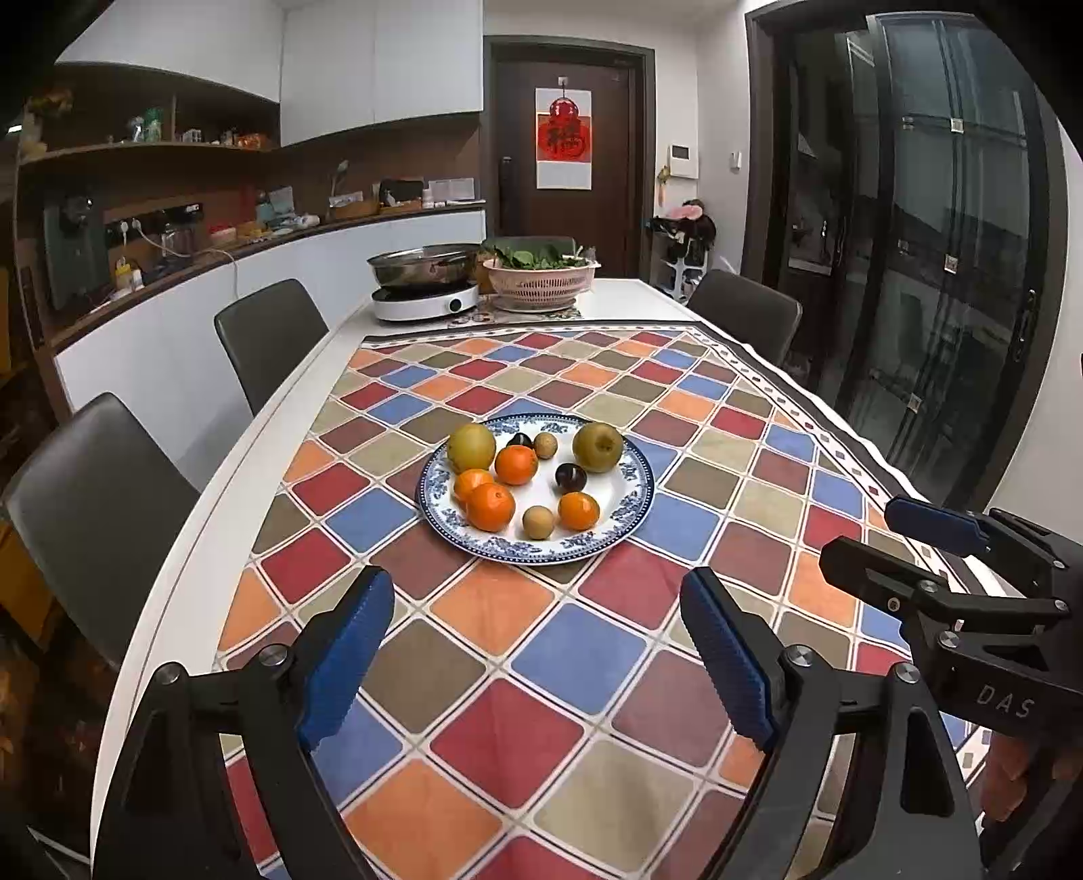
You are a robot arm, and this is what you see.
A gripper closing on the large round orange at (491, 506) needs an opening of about 3.9 cm.
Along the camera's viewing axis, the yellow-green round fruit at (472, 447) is 37.8 cm out.
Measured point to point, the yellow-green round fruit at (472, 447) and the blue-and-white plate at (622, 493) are 14.3 cm apart.
